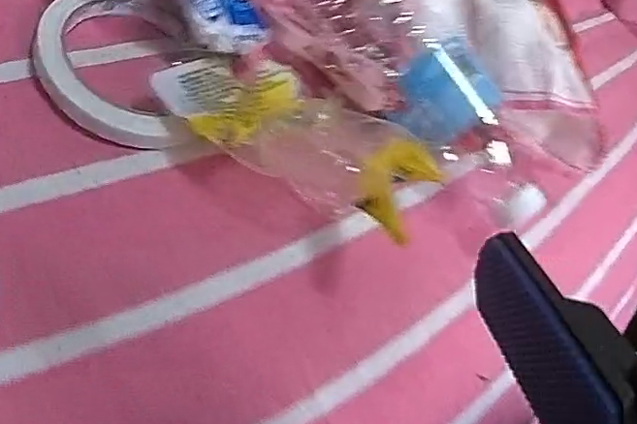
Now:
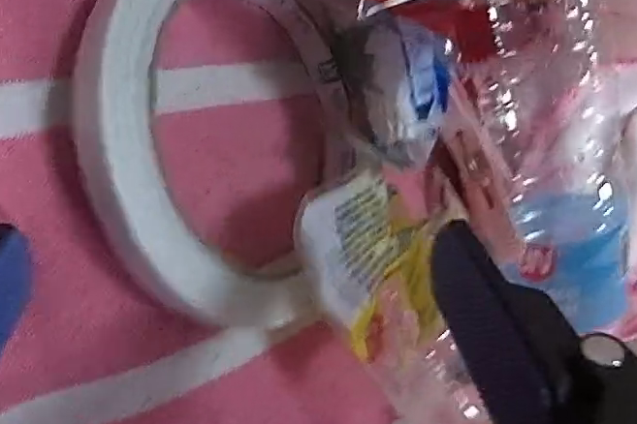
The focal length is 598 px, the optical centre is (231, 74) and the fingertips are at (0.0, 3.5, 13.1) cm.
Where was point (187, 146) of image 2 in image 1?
[102, 78]
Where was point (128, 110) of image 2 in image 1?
[58, 65]
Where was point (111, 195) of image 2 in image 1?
[57, 91]
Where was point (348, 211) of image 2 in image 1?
[191, 78]
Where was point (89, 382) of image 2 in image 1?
[67, 170]
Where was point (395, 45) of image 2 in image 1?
out of view
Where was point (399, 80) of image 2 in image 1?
[190, 9]
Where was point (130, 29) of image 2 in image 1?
[49, 33]
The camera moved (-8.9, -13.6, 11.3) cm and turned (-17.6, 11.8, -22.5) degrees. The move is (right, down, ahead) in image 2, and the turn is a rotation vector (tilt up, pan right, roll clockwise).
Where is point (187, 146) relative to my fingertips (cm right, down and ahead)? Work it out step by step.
In image 1: (102, 78)
Lens distortion: small
Corrected for the turn = (102, 78) rotated by (17.6, -11.8, 22.5) degrees = (3, -198)
Shift in y = -198 − 146 = -344 px
Pixels from centre = -198 − 74 = -272 px
Depth = (focal length × move down − pixels from centre × move ahead) ÷ shift = (598 × (-13.6) − (-272) × 11.3) ÷ (-344) = (-8132.8 − (-3073.6)) ÷ (-344) = -5059.2 ÷ (-344) = 14.7 cm
Right of the camera = (x − centre x) × depth ÷ focal length = (187 − 231) × 14.7 ÷ 598 = -1.1 cm
Down from the camera = (y − centre y) × depth ÷ focal length = (146 − 74) × 14.7 ÷ 598 = 1.8 cm
Offset = (right, down, depth) − fingertips = (-1.1, 1.8, 14.7) − (0.0, 3.5, 13.1) = (-1.1, -1.7, 1.6) cm
Would closing now pinch that exact spot? no
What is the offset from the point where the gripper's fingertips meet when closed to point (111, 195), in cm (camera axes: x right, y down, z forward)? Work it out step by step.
In image 1: (57, 91)
Lens distortion: small
Corrected for the turn = (57, 91) rotated by (17.6, -11.8, 22.5) degrees = (-53, -207)
Shift in y = -207 − 195 = -402 px
Pixels from centre = -207 − 74 = -281 px
Depth = (focal length × move down − pixels from centre × move ahead) ÷ shift = (598 × (-13.6) − (-281) × 11.3) ÷ (-402) = (-8132.8 − (-3175.3)) ÷ (-402) = -4957.5 ÷ (-402) = 12.3 cm
Right of the camera = (x − centre x) × depth ÷ focal length = (111 − 231) × 12.3 ÷ 598 = -2.5 cm
Down from the camera = (y − centre y) × depth ÷ focal length = (195 − 74) × 12.3 ÷ 598 = 2.5 cm
Offset = (right, down, depth) − fingertips = (-2.5, 2.5, 12.3) − (0.0, 3.5, 13.1) = (-2.5, -1.0, -0.8) cm
Would closing now pinch that exact spot? maybe
